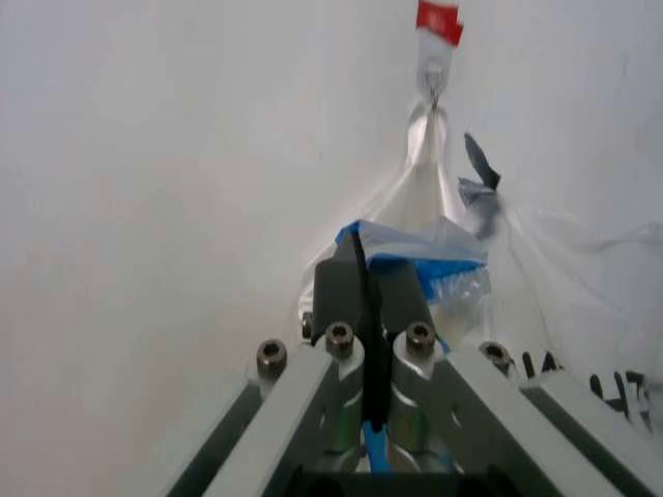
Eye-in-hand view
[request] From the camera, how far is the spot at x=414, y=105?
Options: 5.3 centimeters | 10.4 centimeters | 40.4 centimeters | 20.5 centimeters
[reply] 40.4 centimeters
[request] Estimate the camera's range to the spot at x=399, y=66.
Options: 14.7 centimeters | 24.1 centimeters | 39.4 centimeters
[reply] 39.4 centimeters
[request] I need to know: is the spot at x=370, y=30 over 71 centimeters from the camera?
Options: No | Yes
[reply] No
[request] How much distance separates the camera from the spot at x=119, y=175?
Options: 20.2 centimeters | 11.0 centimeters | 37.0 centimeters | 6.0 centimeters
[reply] 37.0 centimeters
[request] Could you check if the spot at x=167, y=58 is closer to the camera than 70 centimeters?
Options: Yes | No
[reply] Yes
